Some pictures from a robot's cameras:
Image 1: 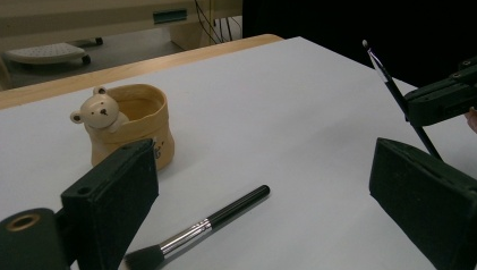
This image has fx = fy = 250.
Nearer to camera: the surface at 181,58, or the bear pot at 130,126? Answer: bear pot at 130,126
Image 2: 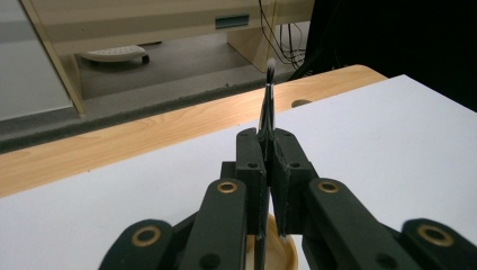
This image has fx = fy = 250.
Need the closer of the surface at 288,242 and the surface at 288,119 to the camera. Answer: surface at 288,242
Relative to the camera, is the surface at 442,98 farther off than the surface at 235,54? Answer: No.
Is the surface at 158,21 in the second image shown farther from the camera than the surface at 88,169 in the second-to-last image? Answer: Yes.
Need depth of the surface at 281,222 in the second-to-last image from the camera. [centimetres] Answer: 23.8
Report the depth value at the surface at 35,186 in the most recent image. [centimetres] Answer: 28.8
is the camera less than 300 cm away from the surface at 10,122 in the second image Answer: Yes.
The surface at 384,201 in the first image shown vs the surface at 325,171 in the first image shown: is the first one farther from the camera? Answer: No.
